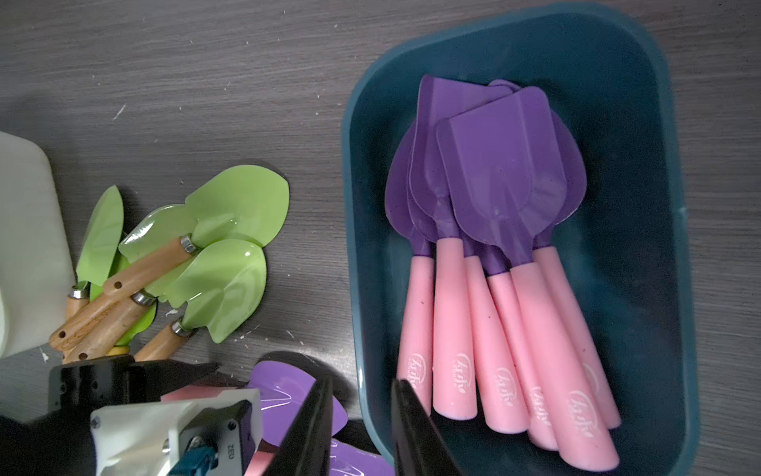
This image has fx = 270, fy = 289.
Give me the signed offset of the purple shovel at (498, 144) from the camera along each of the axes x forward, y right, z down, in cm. (17.5, 8.7, -5.9)
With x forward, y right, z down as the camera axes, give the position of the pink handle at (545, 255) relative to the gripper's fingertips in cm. (8.0, 11.8, -4.1)
